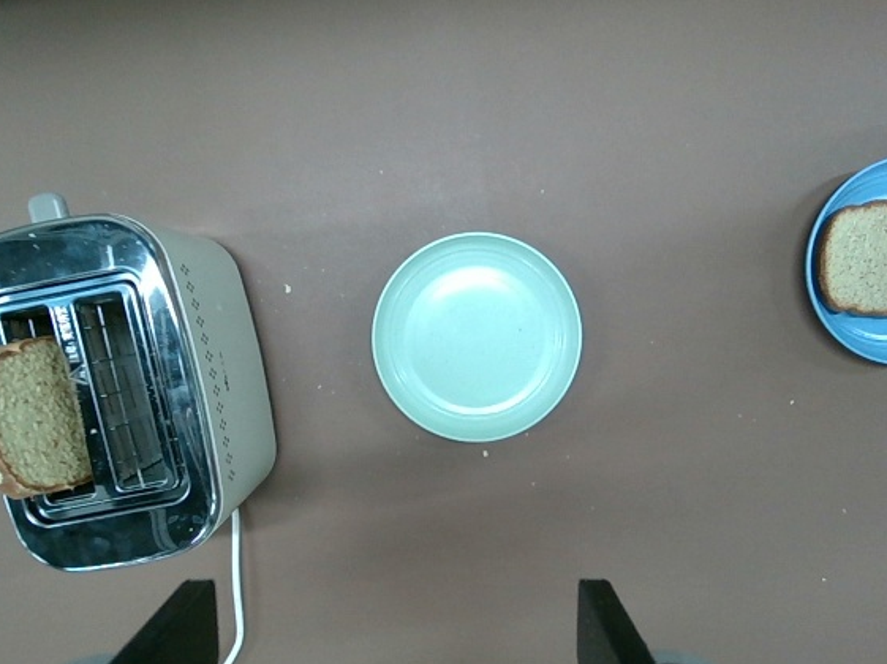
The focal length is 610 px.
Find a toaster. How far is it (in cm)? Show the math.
Pixel: (143, 305)
Endpoints: (75, 216), (168, 554)
Size in pixels = √((168 - 75)² + (554 - 216)²) = 351 px
Physical size ≈ 24.4 cm
Distance = focal length · physical size / size in pixels = 610 · 24.4 / 351 = 42.4 cm
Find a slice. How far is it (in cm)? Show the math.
Pixel: (16, 389)
Endpoints: (4, 346), (41, 492)
Size in pixels = √((41 - 4)² + (492 - 346)²) = 151 px
Physical size ≈ 9.9 cm
Distance = focal length · physical size / size in pixels = 610 · 9.9 / 151 = 40.0 cm
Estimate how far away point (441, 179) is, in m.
0.59
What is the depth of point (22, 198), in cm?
58.8
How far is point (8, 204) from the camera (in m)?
0.59
